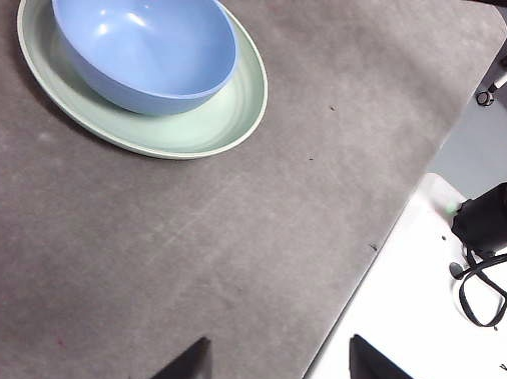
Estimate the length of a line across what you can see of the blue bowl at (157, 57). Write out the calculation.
True span ≈ 12.9 cm
Edge pixels: (69, 57), (236, 57)
Apparent span = 236 − 69 = 167 px
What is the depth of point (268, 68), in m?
0.469
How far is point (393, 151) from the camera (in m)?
0.512
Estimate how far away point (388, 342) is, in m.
0.401
